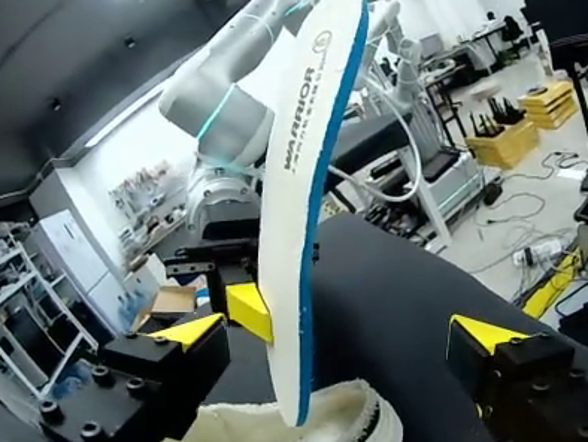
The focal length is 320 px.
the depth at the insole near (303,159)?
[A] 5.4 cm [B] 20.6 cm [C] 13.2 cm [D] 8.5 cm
C
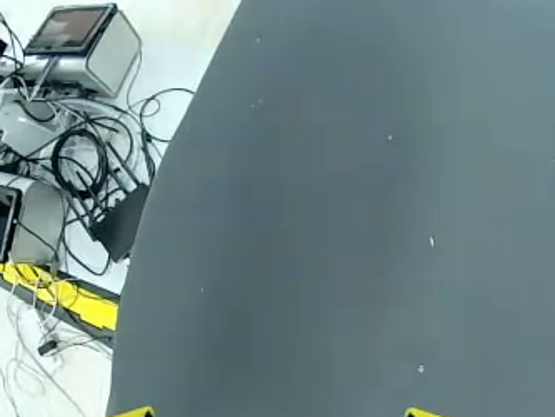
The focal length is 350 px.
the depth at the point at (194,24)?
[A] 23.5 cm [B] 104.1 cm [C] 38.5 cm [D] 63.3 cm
B
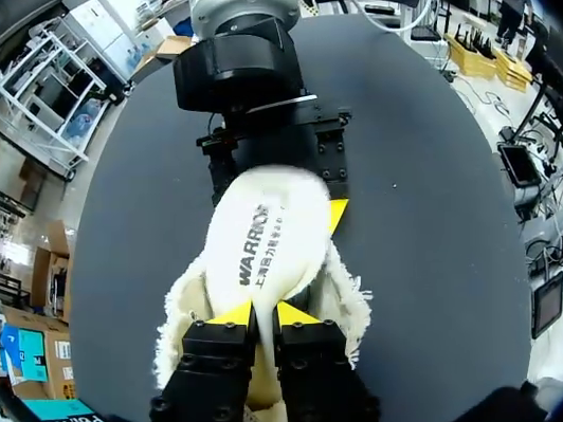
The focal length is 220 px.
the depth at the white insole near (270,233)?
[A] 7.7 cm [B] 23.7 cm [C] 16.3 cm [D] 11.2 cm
D
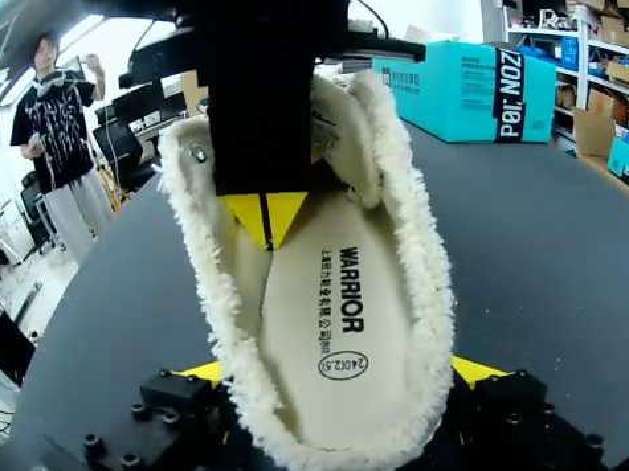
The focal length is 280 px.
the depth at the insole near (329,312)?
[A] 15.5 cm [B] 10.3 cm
B
